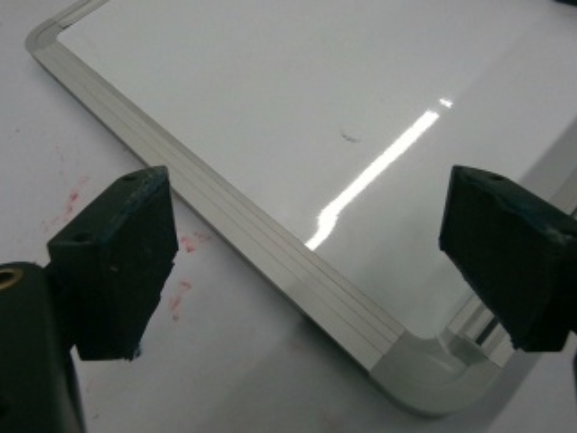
The offset in depth of the spot at [11, 65] relative to the spot at [424, 20] is 6.3 centimetres.
The spot at [502, 314] has a depth from the camera of 8.5 centimetres.
The distance between the lens and the spot at [558, 311] is 7.3 centimetres.
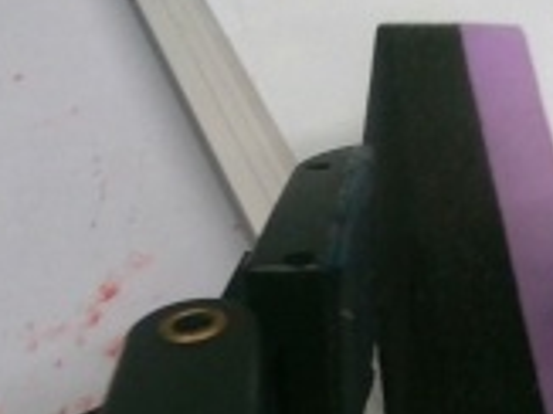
The eraser at pixel [497, 358] has a depth from the camera of 10.2 centimetres.
The distance between the lens and the spot at [473, 408] is 9.8 centimetres.
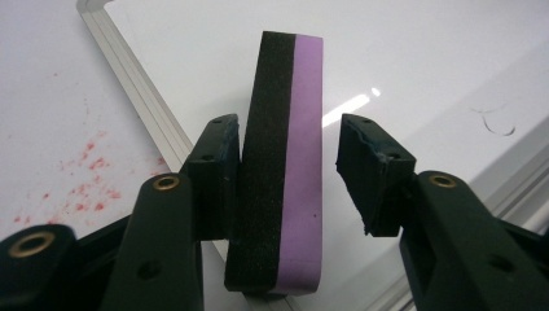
The spot at [178, 55] has a depth from the camera of 19.4 centimetres.
The distance between the lens and the white sheet at pixel [79, 175] is 15.9 centimetres.
